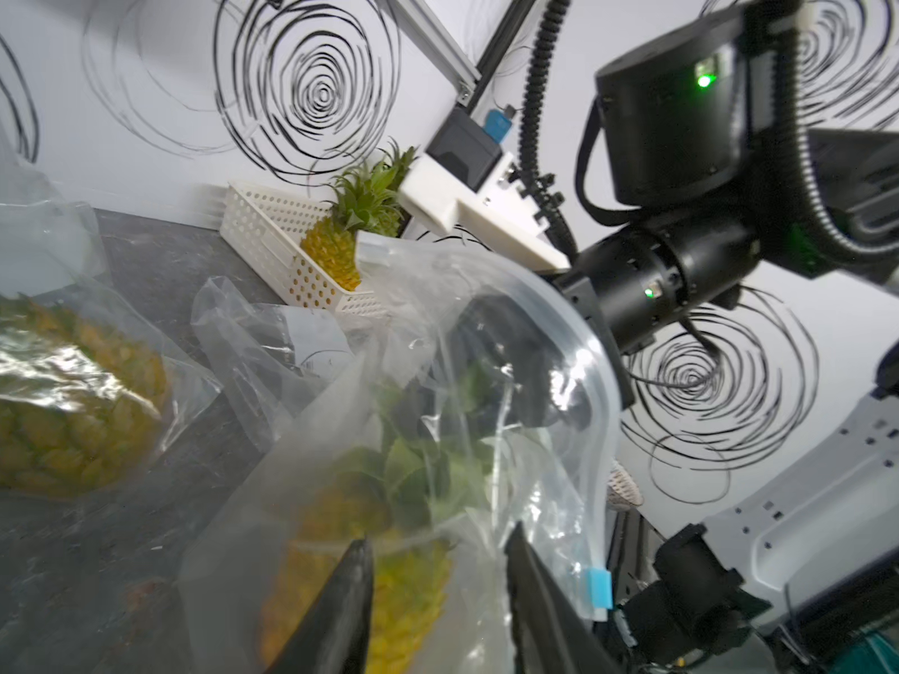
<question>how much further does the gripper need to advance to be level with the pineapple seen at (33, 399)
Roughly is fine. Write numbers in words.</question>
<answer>nine centimetres</answer>
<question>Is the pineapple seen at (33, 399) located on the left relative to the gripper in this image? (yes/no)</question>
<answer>yes</answer>
